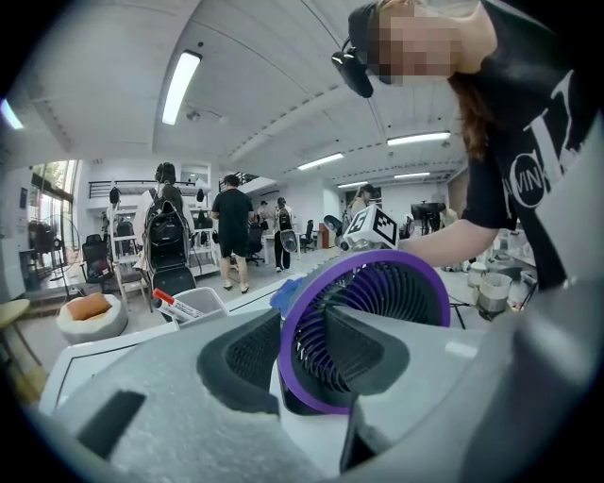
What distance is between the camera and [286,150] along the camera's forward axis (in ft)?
10.760

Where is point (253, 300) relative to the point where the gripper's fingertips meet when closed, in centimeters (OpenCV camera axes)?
(-15.6, 13.8, 28.7)

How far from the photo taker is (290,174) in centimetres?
494.0

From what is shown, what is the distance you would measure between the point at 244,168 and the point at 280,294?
14.369 ft

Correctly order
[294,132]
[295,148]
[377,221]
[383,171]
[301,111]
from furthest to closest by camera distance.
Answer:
[383,171], [295,148], [294,132], [301,111], [377,221]

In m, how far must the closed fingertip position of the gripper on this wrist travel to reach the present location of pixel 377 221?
0.171

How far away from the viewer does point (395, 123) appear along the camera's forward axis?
2020 mm

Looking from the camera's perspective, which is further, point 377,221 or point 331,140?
point 331,140

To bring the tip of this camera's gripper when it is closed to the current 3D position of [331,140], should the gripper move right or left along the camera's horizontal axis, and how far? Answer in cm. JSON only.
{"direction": "right", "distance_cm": 66.4}

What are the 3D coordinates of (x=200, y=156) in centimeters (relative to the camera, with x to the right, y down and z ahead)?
(-239.0, -190.8, 266.1)

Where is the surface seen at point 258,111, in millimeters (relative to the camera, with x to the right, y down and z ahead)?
(-723, -2056, 1829)

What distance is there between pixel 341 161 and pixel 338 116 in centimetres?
202.6

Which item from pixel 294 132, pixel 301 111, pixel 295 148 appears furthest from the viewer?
pixel 295 148

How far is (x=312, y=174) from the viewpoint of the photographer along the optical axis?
5.161 m

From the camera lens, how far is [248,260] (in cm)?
367.2

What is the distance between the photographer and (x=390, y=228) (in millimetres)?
217

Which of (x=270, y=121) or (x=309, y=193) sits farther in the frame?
(x=309, y=193)

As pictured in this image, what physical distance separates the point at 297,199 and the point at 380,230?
217.14 inches

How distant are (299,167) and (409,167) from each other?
3896 mm

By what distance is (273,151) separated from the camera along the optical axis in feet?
10.737

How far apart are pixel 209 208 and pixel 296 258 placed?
2621mm

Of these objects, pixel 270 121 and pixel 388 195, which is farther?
pixel 388 195

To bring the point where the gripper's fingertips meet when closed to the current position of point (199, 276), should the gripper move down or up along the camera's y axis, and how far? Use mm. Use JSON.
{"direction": "down", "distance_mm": 793}

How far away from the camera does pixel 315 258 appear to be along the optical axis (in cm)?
425.5

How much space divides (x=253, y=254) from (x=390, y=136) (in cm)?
442.0

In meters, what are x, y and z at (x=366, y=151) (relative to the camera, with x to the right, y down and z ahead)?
(1.716, -2.294, 3.283)

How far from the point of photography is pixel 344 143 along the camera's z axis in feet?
9.812
